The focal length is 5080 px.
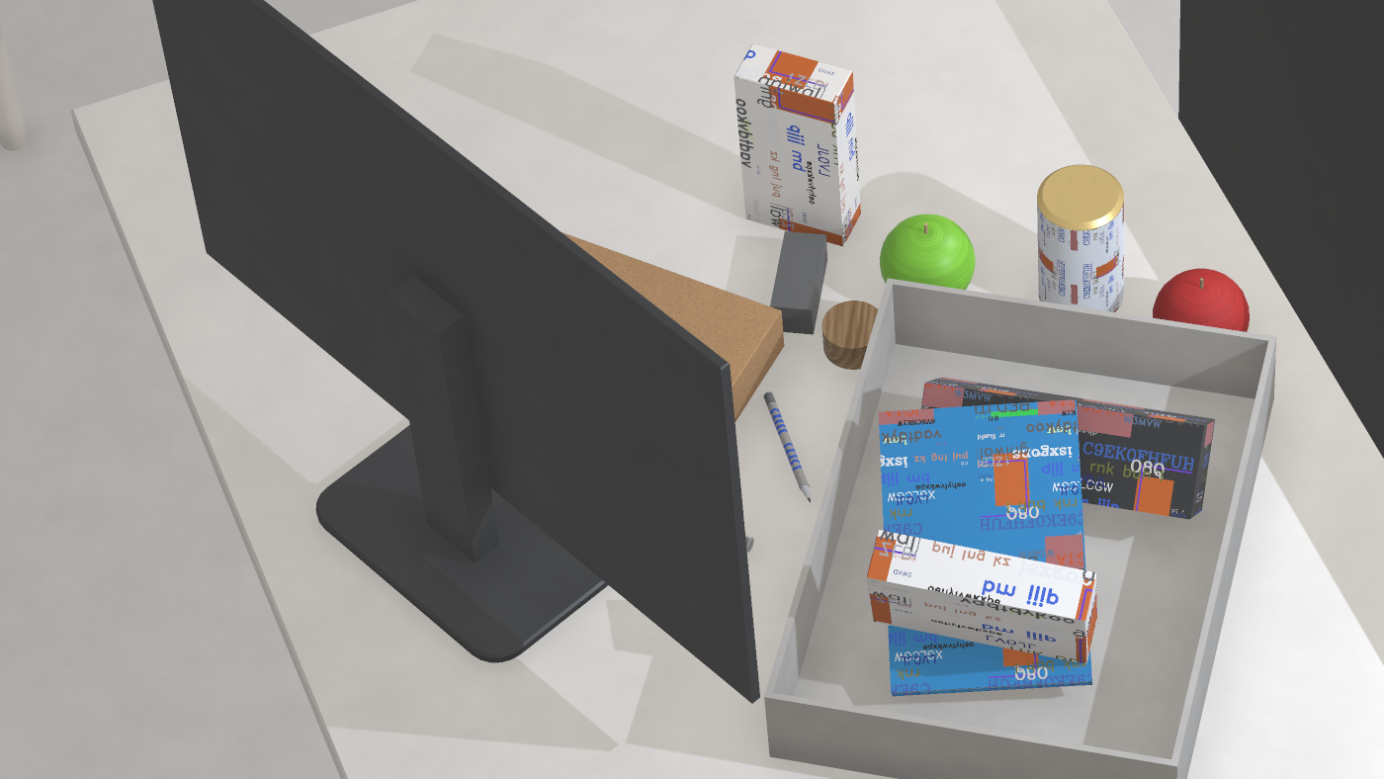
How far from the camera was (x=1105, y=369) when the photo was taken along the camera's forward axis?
3.89 metres

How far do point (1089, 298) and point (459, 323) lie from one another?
1.814ft

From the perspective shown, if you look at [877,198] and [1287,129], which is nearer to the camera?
[877,198]

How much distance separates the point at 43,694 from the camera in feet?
15.12

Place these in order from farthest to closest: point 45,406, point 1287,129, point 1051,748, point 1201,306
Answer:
point 45,406, point 1287,129, point 1201,306, point 1051,748

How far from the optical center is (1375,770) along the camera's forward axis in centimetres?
365.7

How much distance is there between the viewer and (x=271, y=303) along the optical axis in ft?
12.78

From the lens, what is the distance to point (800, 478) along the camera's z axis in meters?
3.85

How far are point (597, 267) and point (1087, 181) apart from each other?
0.59m

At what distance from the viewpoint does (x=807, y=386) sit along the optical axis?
391.4cm

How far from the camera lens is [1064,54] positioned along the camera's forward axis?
4113 millimetres

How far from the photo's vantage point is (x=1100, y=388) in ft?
12.76

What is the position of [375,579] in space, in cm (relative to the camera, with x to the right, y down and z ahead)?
(-23.9, 14.3, 382.3)

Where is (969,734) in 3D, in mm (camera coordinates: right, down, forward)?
(197, 245, 3612)

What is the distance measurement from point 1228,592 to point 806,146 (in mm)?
488

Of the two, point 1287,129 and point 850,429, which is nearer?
point 850,429

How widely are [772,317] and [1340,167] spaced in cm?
63.6

